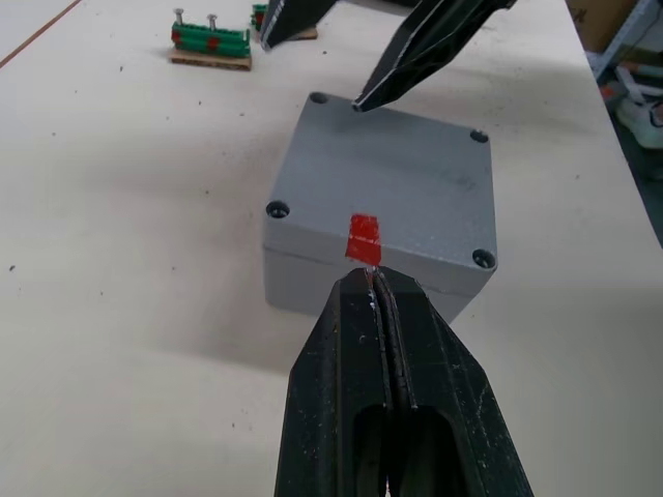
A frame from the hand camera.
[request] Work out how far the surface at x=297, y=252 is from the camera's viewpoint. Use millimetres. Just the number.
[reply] 135
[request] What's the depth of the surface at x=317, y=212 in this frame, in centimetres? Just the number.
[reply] 12.9
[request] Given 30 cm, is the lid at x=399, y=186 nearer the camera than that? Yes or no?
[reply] yes
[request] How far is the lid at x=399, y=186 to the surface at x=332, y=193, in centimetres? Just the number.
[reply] 2.4
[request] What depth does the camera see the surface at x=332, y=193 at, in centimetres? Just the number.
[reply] 13.5
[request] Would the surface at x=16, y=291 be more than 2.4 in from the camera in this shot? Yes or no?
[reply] yes
